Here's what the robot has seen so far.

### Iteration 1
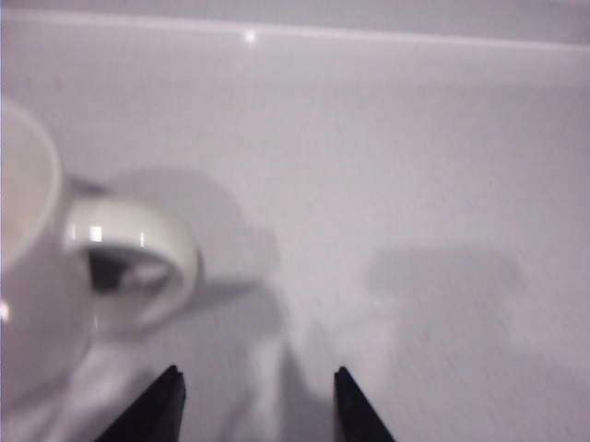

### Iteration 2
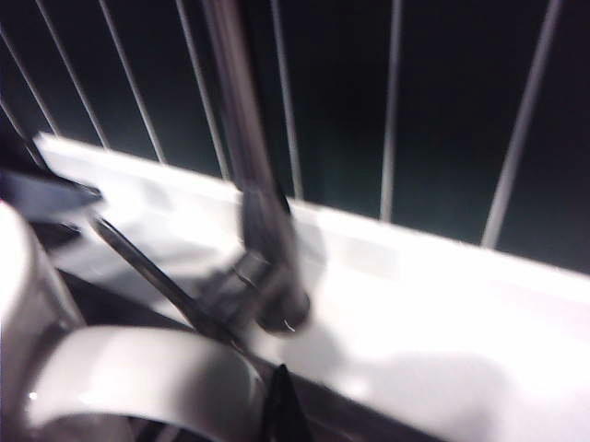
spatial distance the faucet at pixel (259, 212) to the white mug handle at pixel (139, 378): 0.201 meters
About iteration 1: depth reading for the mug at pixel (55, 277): 0.116 meters
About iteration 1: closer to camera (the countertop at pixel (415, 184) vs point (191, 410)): point (191, 410)
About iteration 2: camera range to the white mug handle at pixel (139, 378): 0.074 meters
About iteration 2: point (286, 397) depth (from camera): 0.085 meters
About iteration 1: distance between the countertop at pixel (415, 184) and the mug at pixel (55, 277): 0.232 meters
